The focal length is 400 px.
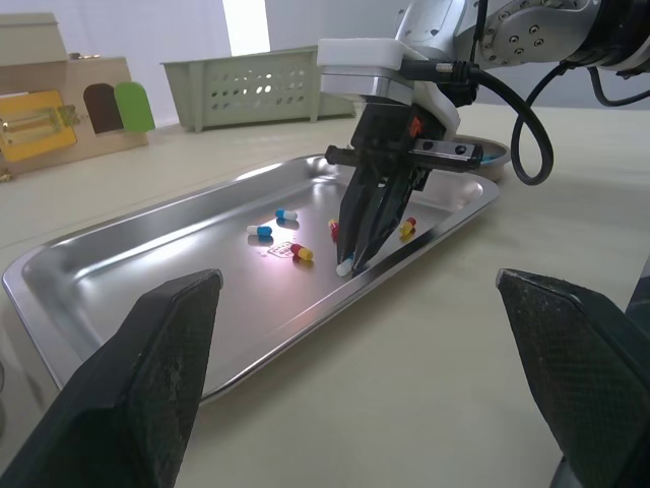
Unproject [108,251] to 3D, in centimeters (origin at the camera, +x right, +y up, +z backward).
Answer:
(-15.8, -0.5, -28.5)

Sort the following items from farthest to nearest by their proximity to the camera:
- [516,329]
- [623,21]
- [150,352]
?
[623,21] > [516,329] > [150,352]

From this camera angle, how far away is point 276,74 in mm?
664

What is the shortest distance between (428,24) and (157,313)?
0.259m

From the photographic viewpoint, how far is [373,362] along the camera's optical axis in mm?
181

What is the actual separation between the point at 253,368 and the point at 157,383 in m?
0.090

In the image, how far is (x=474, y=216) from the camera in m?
0.264

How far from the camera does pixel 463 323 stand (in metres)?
0.200

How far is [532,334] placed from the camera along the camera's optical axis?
0.286ft

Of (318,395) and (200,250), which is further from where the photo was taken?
(200,250)

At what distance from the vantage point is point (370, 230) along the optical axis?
23.9cm

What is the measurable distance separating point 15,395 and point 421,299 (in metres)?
0.200

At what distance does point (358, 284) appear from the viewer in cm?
19.4

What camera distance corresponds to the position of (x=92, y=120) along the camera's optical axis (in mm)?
577

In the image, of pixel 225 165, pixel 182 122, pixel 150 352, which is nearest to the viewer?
pixel 150 352

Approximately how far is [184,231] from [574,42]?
1.026 ft

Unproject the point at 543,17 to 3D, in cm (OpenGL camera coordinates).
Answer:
(14.2, 14.8, -25.7)

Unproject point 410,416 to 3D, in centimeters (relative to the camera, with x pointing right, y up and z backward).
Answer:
(3.2, -6.6, -15.4)

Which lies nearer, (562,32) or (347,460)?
(347,460)

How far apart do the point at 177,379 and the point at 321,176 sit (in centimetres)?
35.3

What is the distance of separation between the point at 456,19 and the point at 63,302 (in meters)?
0.301

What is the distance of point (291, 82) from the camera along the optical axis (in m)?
0.671

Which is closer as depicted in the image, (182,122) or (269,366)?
(269,366)
